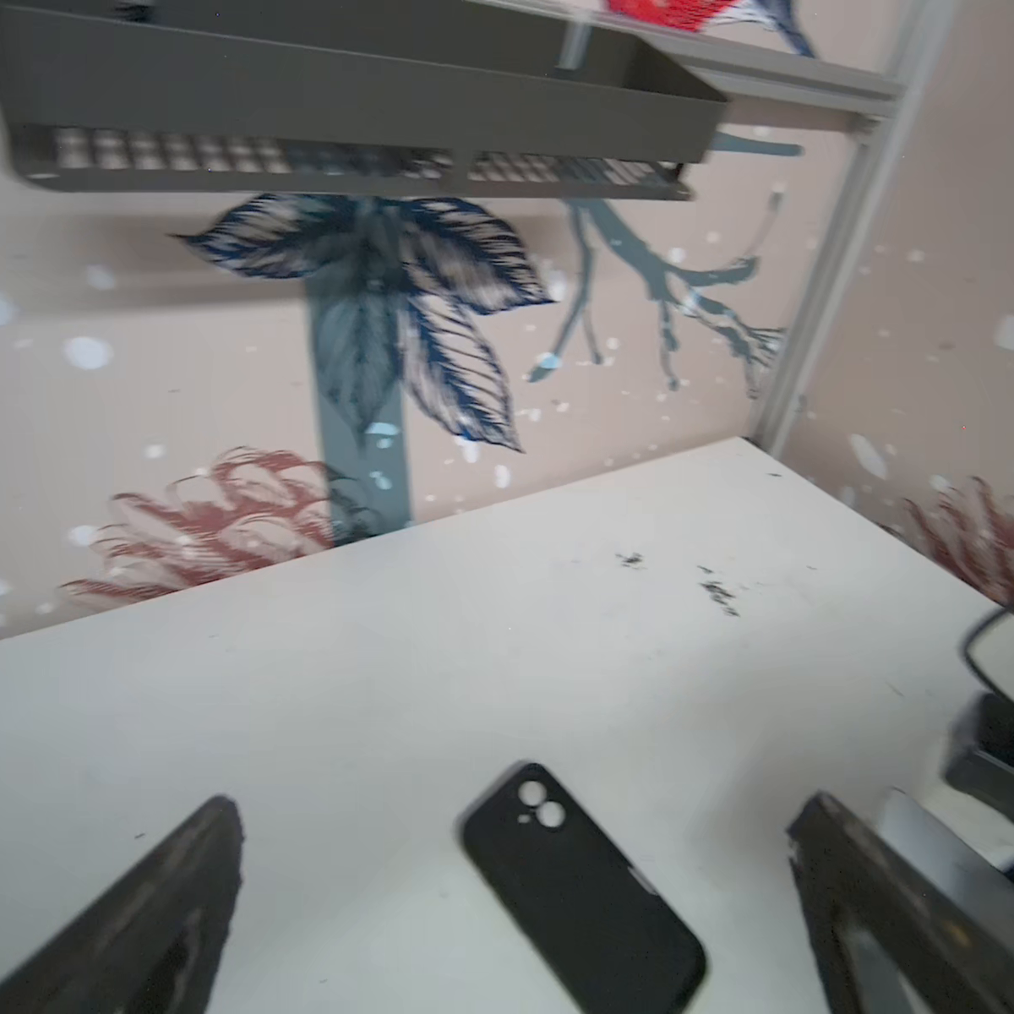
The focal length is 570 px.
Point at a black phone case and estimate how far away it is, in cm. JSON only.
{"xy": [624, 956], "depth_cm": 32.2}
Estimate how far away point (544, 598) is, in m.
0.542
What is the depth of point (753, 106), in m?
0.582
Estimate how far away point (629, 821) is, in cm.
38.5
